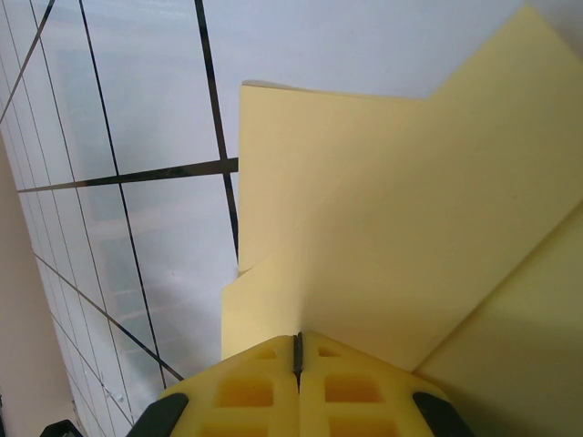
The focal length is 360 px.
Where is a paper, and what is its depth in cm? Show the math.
Pixel: (395, 259)
Edge pixels: (362, 165), (486, 295)
Span in pixels = sqrt((486 - 362)^2 + (295 - 165)^2) = 180 px
Real span: about 3.1 cm
Depth = focal length * real span / span in pixels = 360 * 3.1 / 180 = 6.2 cm
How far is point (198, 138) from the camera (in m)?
0.112
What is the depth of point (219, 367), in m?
0.073
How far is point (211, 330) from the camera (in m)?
0.136
